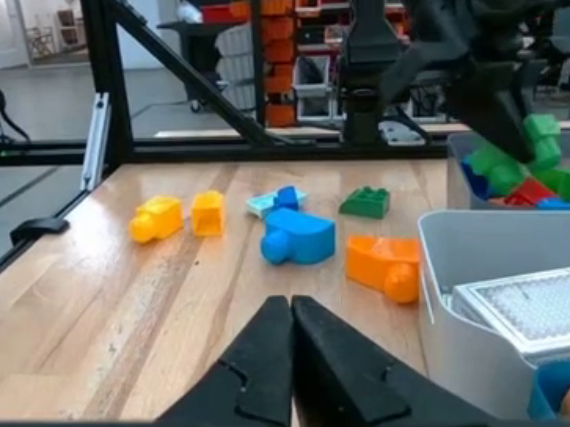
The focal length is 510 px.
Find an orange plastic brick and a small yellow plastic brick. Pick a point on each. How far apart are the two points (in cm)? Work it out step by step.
Orange plastic brick: at (382, 258), depth ~ 40.2 cm
Small yellow plastic brick: at (208, 204), depth ~ 53.5 cm
Offset across the image ~ 15.2 cm
Depth offset = 53.5 - 40.2 = 13.3 cm
Total distance = sqrt(offset across the image**2 + depth offset**2) = sqrt(15.2**2 + 13.3**2) = 20.2 cm
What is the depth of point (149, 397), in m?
0.327
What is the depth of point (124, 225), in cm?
57.7
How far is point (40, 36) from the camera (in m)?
4.653
